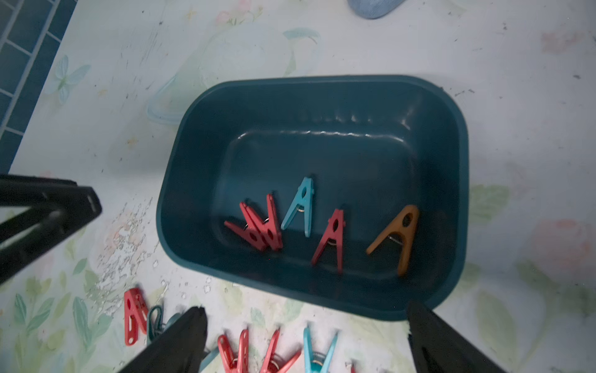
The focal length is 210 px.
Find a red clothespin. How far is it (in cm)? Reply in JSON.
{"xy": [135, 307], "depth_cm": 24.4}
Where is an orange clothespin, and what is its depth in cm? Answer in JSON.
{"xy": [402, 226], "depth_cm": 18.6}
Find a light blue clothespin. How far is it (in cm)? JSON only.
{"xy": [303, 198], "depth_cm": 21.7}
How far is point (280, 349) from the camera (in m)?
0.204
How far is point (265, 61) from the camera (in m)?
0.290
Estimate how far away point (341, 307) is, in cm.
13.6
